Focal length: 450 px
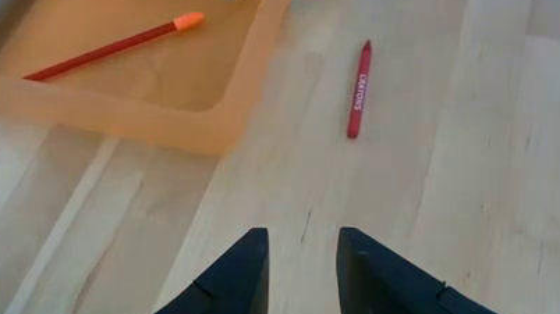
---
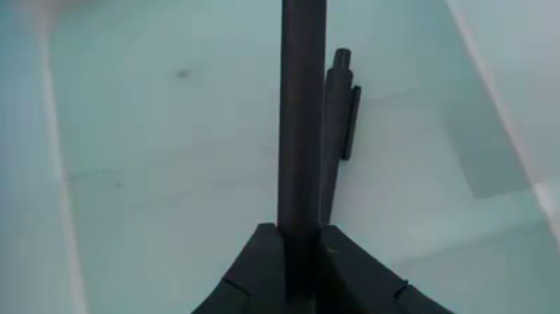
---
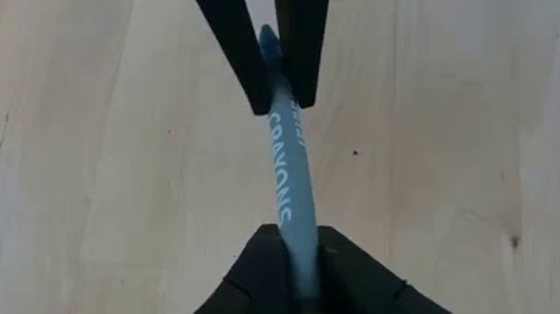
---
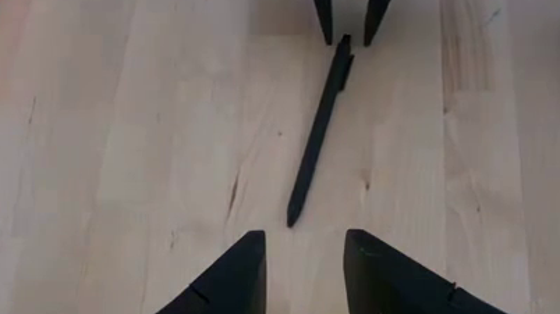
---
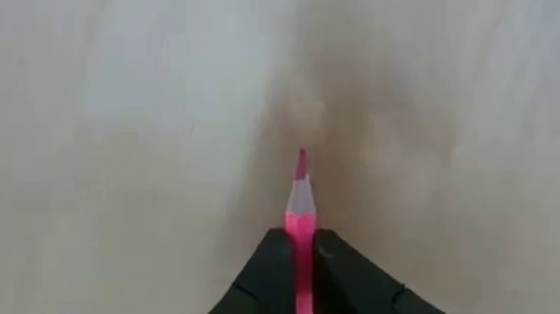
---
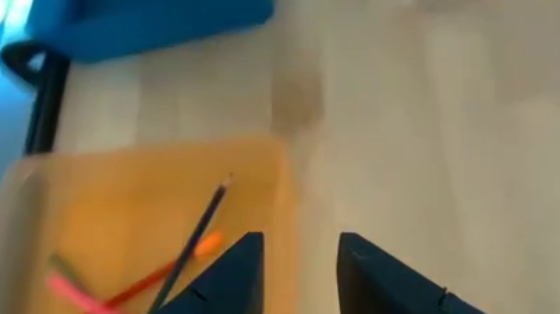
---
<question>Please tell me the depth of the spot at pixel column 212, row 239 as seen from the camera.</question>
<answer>Looks like 36.7 centimetres.</answer>
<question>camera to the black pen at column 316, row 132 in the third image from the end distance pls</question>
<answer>It's about 31.1 centimetres away.</answer>
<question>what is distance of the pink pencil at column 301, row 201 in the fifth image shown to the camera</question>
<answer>The pink pencil at column 301, row 201 in the fifth image shown sits about 10.7 centimetres away.</answer>
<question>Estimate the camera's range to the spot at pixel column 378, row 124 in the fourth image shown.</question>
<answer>31.3 centimetres, roughly.</answer>
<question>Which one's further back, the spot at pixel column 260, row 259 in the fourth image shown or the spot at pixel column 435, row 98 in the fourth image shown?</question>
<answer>It's the spot at pixel column 435, row 98 in the fourth image shown.</answer>
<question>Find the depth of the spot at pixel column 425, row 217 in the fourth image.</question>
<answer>29.0 centimetres or so.</answer>
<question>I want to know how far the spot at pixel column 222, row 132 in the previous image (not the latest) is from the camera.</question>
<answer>The camera is 11.3 centimetres from the spot at pixel column 222, row 132 in the previous image (not the latest).</answer>
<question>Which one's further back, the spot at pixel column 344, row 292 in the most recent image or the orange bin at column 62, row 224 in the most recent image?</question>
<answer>I'd go with the orange bin at column 62, row 224 in the most recent image.</answer>
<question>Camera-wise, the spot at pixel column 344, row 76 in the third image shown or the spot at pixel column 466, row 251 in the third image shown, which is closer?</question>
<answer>The spot at pixel column 466, row 251 in the third image shown.</answer>
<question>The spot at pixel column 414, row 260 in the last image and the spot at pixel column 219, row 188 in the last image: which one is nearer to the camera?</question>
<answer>The spot at pixel column 414, row 260 in the last image is the nearer one.</answer>
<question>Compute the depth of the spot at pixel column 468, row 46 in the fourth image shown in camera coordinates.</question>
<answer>Somewhere near 32.8 centimetres.</answer>
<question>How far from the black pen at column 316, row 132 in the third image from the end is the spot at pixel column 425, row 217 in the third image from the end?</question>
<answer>I get 9.0 centimetres.</answer>
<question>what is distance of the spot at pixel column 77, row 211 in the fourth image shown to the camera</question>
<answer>Depth: 30.8 centimetres.</answer>
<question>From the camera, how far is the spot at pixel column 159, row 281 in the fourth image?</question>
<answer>Its depth is about 28.8 centimetres.</answer>
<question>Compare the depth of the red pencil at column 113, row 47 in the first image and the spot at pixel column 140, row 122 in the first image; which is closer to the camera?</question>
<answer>The spot at pixel column 140, row 122 in the first image is closer to the camera.</answer>
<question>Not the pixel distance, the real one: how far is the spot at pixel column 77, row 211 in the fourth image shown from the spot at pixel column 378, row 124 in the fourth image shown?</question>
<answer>21.8 centimetres or so.</answer>
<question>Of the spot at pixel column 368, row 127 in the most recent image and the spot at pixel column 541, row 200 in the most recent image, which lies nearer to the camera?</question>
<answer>I'd say the spot at pixel column 541, row 200 in the most recent image.</answer>
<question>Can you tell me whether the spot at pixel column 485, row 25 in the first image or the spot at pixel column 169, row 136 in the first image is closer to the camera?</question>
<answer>I'd say the spot at pixel column 169, row 136 in the first image.</answer>
